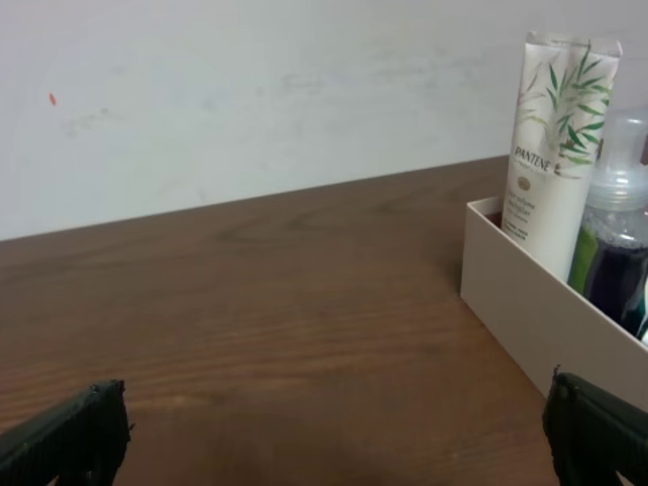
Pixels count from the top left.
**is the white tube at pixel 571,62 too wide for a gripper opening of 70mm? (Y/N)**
N.

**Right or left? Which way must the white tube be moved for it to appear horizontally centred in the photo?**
left

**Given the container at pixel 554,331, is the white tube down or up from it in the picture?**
up

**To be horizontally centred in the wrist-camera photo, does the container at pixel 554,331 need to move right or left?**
left

